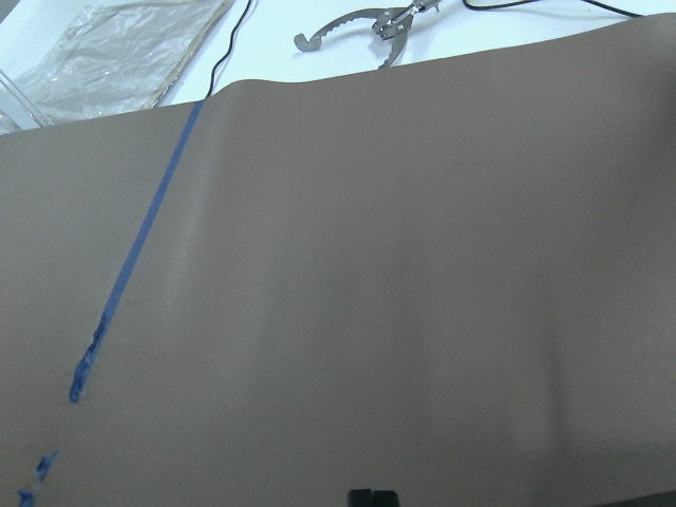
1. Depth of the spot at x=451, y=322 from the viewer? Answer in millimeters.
242
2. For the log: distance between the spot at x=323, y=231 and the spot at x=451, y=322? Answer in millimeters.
99
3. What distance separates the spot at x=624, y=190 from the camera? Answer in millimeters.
249
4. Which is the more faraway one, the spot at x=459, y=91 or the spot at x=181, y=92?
spot at x=181, y=92
